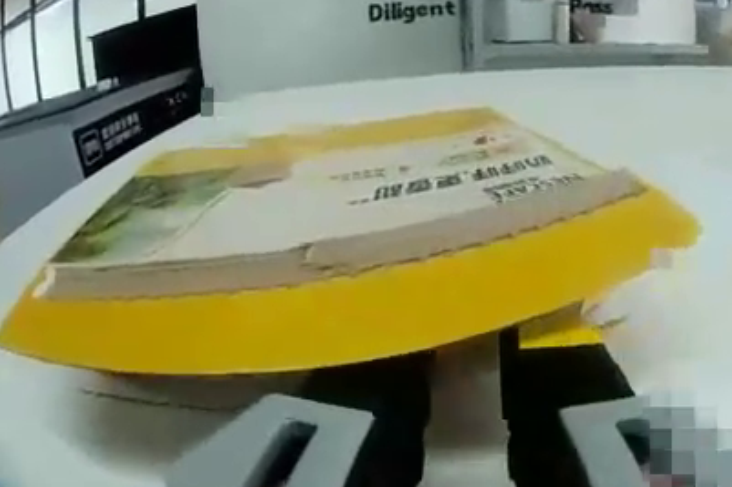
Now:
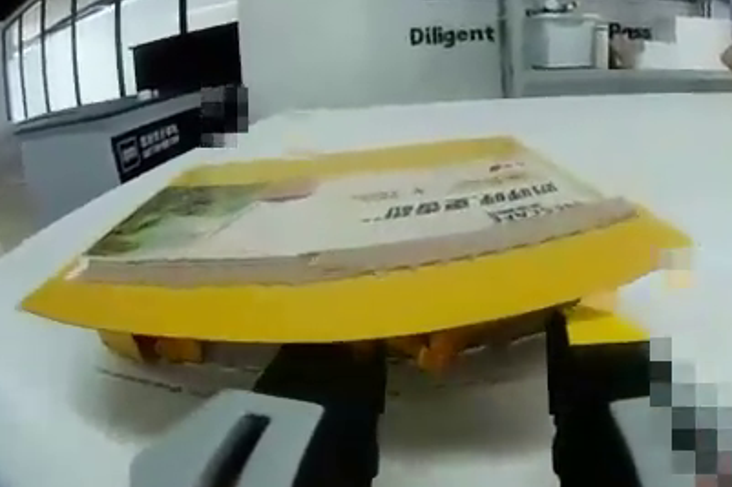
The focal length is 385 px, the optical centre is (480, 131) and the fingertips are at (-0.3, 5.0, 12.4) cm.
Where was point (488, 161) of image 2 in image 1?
[472, 133]
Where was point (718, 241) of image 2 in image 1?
[711, 213]
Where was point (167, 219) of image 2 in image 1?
[135, 214]
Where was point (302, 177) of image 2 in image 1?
[275, 159]
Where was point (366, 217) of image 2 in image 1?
[352, 200]
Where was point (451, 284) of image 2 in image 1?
[473, 277]
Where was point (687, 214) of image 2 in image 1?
[681, 186]
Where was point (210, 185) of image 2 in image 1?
[178, 172]
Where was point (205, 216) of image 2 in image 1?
[176, 207]
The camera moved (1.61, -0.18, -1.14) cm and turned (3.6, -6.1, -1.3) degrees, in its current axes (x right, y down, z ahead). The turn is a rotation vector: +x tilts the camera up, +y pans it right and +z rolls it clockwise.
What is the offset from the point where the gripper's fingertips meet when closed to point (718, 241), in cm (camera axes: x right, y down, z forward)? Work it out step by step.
Same point in image 1: (711, 213)
Lens distortion: too large to triangulate
Depth ~ 20.6 cm
Right of the camera ~ 15.3 cm
Down from the camera ~ 7.1 cm
Offset = (right, down, depth) - fingertips = (15.3, 7.1, 20.6) - (-0.3, 5.0, 12.4) = (15.6, 2.1, 8.2) cm
Is that point where the fingertips would close? no
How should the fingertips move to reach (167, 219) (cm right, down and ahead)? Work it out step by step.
Same point in image 1: (135, 214)
Lens distortion: too large to triangulate
Depth ~ 13.9 cm
Right of the camera ~ -15.5 cm
Down from the camera ~ 4.4 cm
Offset = (right, down, depth) - fingertips = (-15.5, 4.4, 13.9) - (-0.3, 5.0, 12.4) = (-15.2, -0.6, 1.5) cm
Is that point where the fingertips would close? no
